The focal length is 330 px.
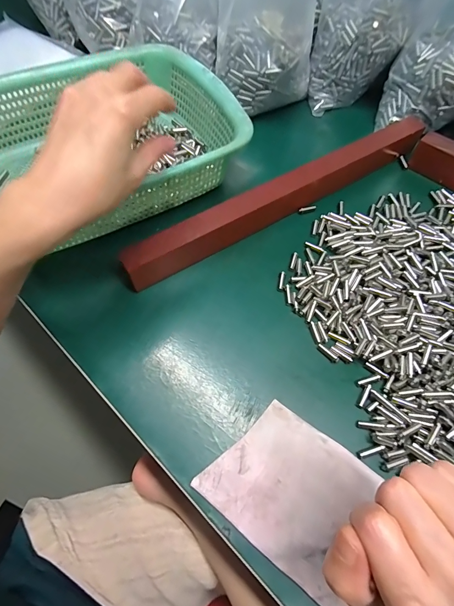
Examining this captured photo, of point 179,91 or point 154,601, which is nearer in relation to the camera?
point 154,601

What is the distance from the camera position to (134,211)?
0.337 metres

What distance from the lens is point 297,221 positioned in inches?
14.56

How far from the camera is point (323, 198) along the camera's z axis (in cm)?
38.8

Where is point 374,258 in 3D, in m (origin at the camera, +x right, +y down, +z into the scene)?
(0.152, -0.046, 0.335)

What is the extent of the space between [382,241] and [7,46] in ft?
2.069

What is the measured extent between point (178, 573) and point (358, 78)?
63.1 centimetres

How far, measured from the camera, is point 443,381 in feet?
0.877

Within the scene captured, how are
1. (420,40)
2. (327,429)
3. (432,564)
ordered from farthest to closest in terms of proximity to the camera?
1. (420,40)
2. (327,429)
3. (432,564)

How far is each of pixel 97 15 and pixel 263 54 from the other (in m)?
0.263

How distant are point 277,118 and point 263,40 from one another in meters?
0.105

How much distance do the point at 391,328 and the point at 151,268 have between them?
228 mm

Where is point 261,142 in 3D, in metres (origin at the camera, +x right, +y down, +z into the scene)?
(0.054, -0.247, 0.502)

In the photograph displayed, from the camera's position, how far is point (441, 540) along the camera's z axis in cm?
13.7

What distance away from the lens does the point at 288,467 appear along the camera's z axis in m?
0.245

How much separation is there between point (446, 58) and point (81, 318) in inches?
19.53

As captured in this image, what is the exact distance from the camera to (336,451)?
25.0cm

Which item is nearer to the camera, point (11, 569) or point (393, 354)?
point (393, 354)

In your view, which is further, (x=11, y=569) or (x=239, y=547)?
(x=11, y=569)

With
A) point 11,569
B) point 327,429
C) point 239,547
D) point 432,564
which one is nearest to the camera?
point 432,564

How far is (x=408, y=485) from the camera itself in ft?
0.498

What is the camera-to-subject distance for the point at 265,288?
326 mm

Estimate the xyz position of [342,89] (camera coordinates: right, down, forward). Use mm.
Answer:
(160, -297, 452)
